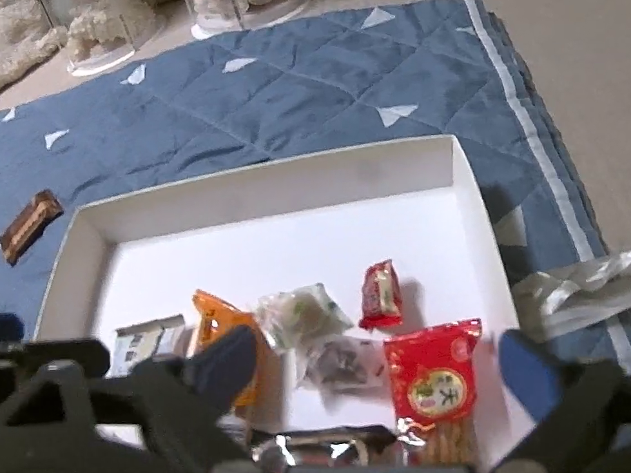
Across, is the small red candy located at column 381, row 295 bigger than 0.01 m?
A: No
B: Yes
B
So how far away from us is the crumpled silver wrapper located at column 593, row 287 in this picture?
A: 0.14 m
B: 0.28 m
B
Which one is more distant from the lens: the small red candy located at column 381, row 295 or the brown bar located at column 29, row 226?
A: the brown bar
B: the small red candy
A
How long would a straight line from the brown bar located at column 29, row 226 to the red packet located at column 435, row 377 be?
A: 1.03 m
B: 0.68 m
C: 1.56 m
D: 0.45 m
D
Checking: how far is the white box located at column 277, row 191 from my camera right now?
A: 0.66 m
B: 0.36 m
B
